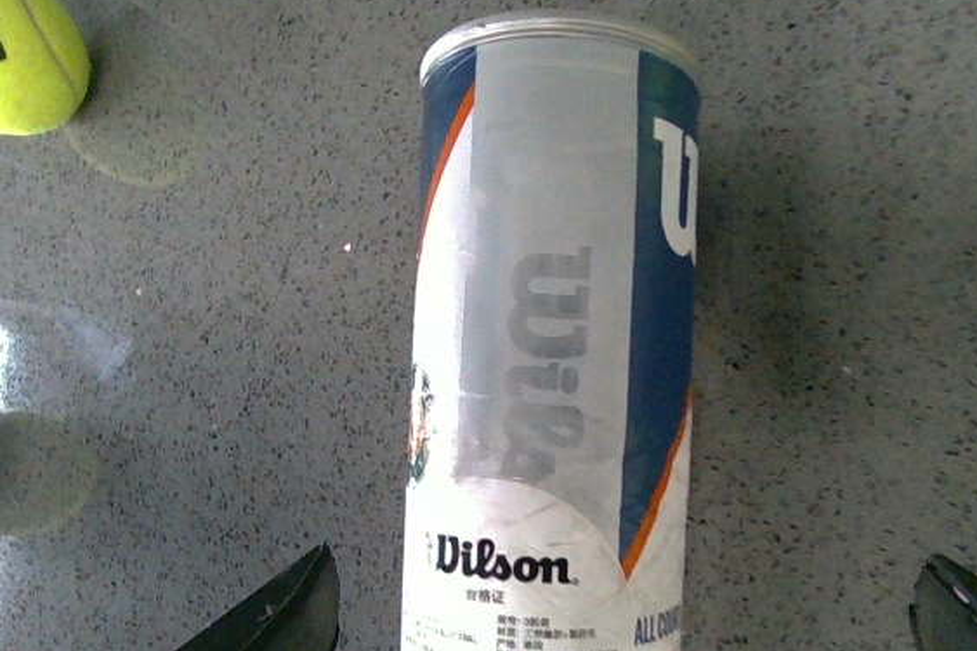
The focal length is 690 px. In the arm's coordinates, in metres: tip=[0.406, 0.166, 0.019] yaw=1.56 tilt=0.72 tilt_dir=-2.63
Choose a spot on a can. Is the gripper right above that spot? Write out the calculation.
Can: pixel (552, 323)
Spot straight below the gripper: (690, 538)
Offset right in the picture: about -0.023 m
Offset up in the picture: about 0.045 m
Picture right, in the arm's axes = (cos(yaw), sin(yaw)) = (cos(1.56), sin(1.56)) = (0.011, 1.000)
Picture up, in the arm's axes = (-sin(yaw), cos(yaw)) = (-1.000, 0.011)
Move = offset right * picture right + offset up * picture up = -0.023 * (0.011, 1.000) + 0.045 * (-1.000, 0.011) = (-0.045, -0.023) m
Target = tip + move = (0.406, 0.166) + (-0.045, -0.023) = (0.361, 0.143) m
Distance to move = sqrt((-0.045)^2 + (-0.023)^2) = 0.051 m
Lined up (within 0.02 m)? 0.051 >= 0.02, so no
